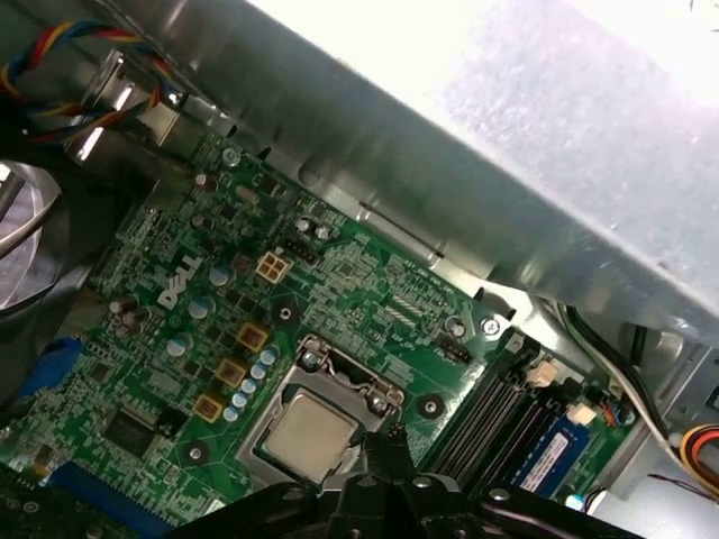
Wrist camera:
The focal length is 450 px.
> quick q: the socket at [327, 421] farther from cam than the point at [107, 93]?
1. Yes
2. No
1
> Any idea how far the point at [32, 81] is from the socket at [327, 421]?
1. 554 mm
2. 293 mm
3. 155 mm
3
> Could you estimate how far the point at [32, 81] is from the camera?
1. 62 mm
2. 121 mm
2
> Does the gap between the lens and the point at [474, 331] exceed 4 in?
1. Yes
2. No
1
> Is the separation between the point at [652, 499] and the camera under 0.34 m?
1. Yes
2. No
1
